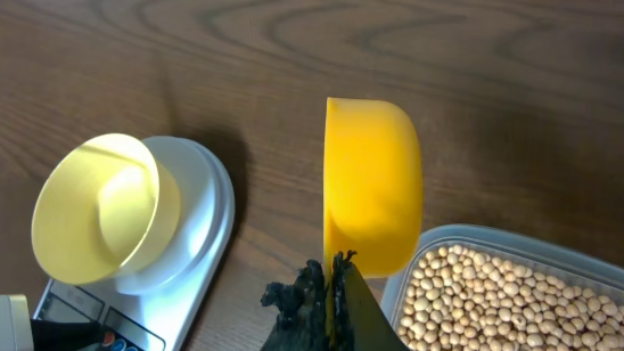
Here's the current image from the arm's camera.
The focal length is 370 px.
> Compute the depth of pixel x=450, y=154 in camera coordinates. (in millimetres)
306 millimetres or so.
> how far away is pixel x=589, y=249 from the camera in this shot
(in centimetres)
Roughly 25.8 centimetres.
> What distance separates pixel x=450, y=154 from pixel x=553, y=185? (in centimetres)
My estimate is 7.9 centimetres.
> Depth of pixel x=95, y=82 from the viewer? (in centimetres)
Maybe 45.5 centimetres.
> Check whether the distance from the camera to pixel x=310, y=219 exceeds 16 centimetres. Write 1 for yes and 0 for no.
1
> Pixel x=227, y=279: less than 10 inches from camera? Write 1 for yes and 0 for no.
0
